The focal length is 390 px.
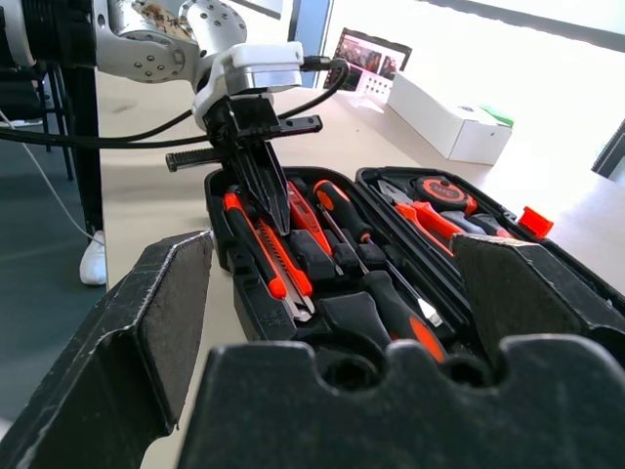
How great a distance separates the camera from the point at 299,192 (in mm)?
339

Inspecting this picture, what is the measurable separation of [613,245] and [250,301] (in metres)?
0.457

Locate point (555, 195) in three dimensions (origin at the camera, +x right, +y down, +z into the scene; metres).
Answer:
(0.362, -0.053, 0.556)

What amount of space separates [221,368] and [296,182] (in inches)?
12.06

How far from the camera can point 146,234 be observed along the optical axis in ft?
0.956

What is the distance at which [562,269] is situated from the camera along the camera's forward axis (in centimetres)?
6.9

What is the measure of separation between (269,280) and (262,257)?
2.0 cm

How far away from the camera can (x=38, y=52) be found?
276 millimetres

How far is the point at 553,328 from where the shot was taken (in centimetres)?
6.3

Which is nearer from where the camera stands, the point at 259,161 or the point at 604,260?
the point at 259,161

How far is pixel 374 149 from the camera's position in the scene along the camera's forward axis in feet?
1.827

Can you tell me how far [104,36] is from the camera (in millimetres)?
278

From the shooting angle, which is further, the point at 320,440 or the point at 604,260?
the point at 604,260

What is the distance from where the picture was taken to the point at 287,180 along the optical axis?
0.349m

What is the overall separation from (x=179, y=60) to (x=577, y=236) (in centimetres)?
46.7

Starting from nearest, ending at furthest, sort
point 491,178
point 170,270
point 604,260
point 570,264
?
point 170,270 < point 570,264 < point 604,260 < point 491,178

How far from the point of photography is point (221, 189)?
0.320m

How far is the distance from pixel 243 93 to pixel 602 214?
53.3cm

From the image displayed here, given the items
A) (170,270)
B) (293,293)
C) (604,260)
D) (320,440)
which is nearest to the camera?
(320,440)

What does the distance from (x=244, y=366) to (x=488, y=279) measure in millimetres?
60

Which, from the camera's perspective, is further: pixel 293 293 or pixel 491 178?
pixel 491 178

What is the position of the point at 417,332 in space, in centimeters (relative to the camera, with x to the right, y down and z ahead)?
(6.6, 6.0, 23.0)

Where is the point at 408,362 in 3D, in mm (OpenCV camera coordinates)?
(13, 16, 49)
